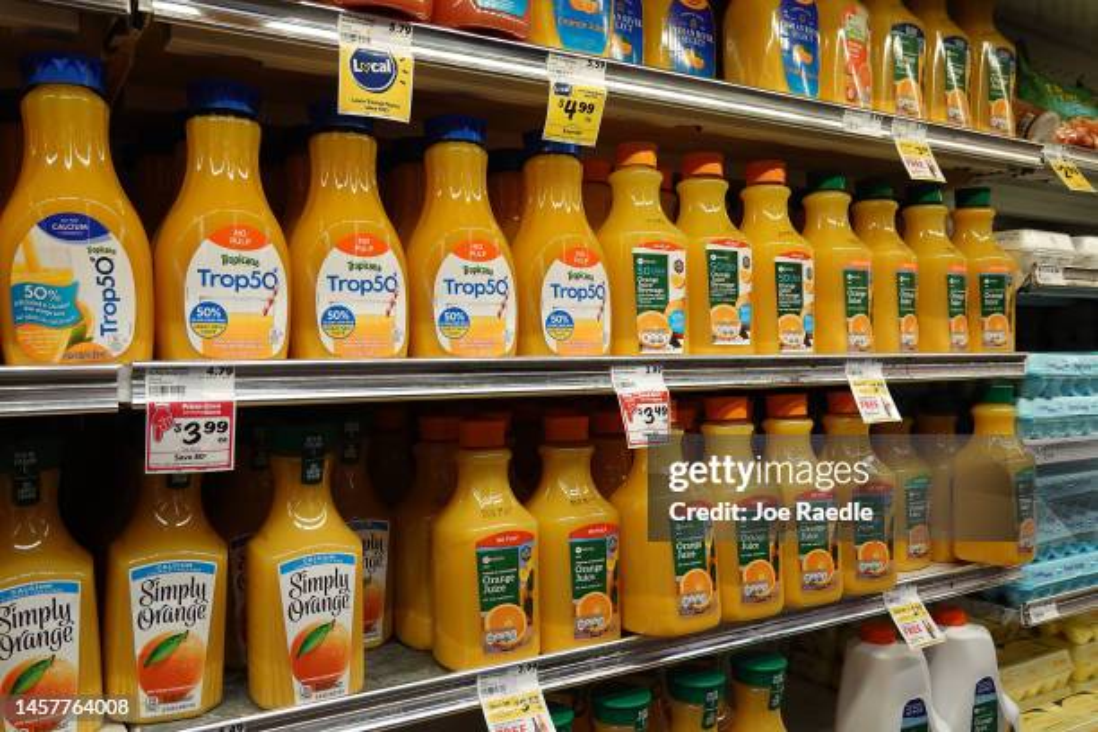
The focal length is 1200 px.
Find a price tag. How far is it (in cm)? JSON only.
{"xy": [375, 67], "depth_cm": 110.2}
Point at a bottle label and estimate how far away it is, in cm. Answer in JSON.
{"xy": [171, 632], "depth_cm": 108.5}
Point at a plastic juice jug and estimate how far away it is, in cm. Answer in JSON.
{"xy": [302, 582], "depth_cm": 112.0}
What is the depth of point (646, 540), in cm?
130.9
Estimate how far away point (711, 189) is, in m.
1.396
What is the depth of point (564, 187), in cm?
128.1
